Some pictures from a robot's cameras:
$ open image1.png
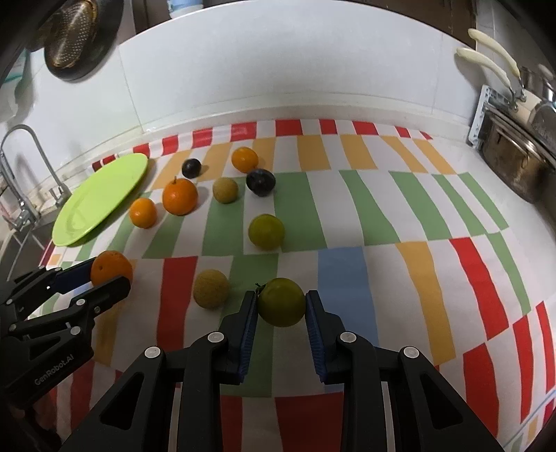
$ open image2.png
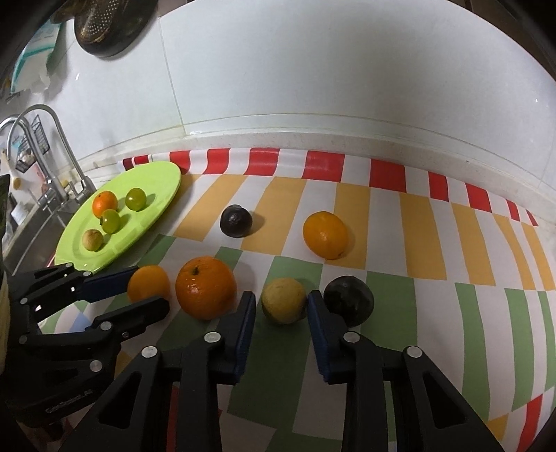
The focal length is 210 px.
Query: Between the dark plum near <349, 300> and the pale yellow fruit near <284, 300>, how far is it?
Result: About 3.5 cm
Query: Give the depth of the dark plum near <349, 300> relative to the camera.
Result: About 10.8 cm
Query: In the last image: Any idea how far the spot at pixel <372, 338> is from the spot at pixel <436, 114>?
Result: About 24.2 cm
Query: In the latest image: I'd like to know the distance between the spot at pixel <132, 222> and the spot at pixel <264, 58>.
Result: About 23.8 cm
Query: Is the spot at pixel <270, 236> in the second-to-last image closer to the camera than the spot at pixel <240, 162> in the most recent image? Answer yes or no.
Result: Yes
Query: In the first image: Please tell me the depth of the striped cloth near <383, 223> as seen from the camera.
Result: About 18.6 cm
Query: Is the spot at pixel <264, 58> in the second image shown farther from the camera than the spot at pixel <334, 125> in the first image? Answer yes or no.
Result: No
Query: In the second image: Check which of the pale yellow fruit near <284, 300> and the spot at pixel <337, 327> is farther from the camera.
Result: The pale yellow fruit near <284, 300>
